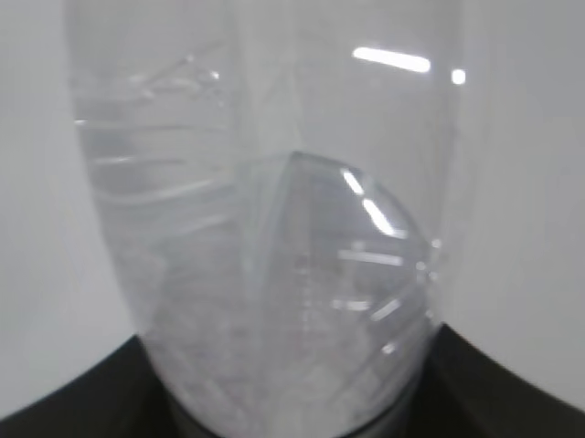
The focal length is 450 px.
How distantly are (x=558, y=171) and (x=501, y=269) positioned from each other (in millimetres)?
89

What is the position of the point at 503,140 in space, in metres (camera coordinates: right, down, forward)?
(0.157, -0.046, 0.340)

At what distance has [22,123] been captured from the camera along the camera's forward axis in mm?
291

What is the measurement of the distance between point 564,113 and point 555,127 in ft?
0.043

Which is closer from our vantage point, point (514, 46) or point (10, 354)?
point (10, 354)

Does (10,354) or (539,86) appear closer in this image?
(10,354)

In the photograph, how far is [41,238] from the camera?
30.9 centimetres

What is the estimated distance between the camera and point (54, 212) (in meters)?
0.322

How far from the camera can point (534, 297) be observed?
320mm

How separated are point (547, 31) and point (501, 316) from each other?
0.225 metres

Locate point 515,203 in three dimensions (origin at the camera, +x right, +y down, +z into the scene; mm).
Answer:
(161, 1, 328)

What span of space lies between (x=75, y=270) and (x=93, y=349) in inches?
2.28

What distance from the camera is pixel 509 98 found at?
34.6 cm

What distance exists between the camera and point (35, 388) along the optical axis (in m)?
0.299

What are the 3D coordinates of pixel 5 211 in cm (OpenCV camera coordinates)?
(-17.6, 0.5, 27.4)

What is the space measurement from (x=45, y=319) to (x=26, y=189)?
9.1 centimetres

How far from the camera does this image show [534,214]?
32.9cm

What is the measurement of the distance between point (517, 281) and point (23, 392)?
1.110 feet

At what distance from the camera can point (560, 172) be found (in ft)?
1.102

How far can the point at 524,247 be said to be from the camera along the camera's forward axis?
325 millimetres
